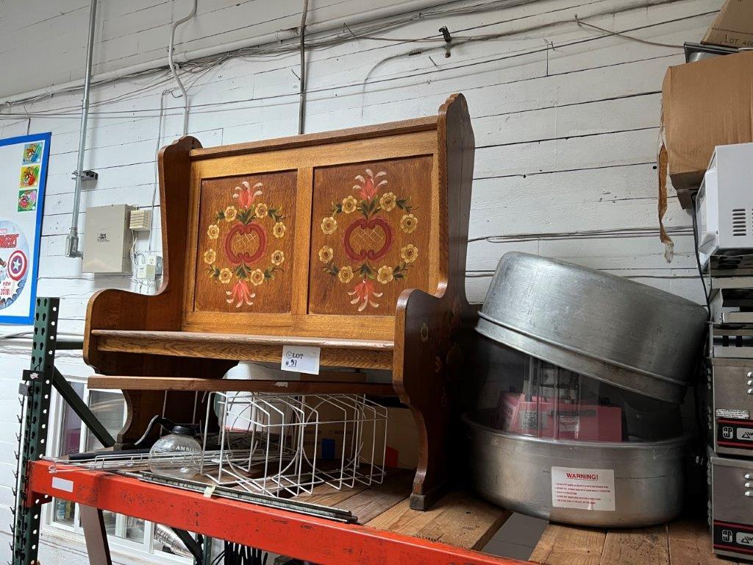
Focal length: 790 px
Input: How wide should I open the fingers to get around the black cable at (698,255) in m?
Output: Looks like 0.01 metres.
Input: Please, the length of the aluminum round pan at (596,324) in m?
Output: Best guess, 0.58 metres.
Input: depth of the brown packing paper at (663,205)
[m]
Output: Estimated at 2.31 metres.
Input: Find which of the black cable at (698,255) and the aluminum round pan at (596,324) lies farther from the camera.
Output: That's the black cable.
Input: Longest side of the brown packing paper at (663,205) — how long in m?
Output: It comes to about 0.35 metres.
